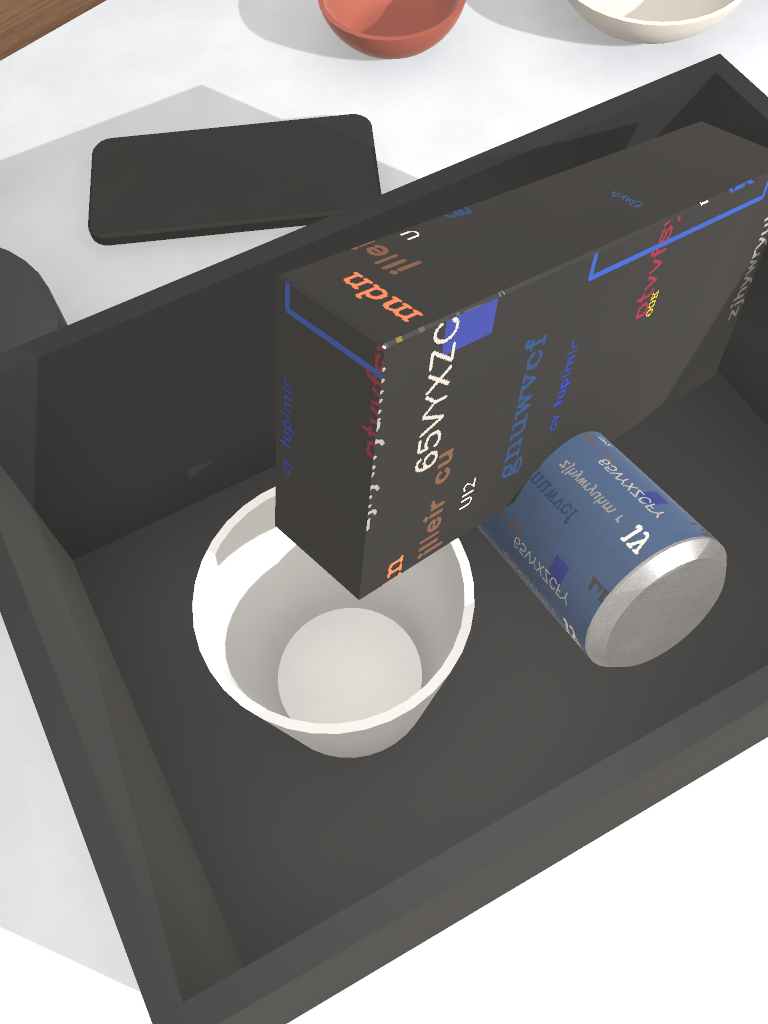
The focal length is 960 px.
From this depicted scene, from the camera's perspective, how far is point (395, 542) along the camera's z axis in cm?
26.7

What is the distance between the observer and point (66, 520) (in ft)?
1.208

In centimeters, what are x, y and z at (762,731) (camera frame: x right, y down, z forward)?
(12.4, 7.2, 31.4)

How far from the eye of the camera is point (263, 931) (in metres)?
0.324

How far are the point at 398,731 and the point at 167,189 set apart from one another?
31.0 cm

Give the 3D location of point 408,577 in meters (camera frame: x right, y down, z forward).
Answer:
(0.009, 0.023, 0.340)

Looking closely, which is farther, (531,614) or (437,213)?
(531,614)

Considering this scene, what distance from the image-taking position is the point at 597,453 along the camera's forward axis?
1.005 ft

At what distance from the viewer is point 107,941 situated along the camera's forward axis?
0.327m

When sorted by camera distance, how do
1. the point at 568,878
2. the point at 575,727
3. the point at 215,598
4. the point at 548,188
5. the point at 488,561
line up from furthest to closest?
the point at 488,561 > the point at 575,727 > the point at 568,878 > the point at 215,598 > the point at 548,188

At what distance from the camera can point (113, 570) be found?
389 mm

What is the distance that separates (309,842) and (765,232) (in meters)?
0.263

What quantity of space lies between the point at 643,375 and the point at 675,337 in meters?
0.017

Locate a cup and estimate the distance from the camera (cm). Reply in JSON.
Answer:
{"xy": [327, 636], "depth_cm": 36.8}

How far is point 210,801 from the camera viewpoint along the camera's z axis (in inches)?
13.56

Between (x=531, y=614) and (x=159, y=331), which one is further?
(x=531, y=614)

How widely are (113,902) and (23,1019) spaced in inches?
5.38

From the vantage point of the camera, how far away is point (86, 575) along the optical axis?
389 millimetres

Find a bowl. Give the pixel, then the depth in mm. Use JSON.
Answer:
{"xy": [391, 24], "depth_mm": 544}
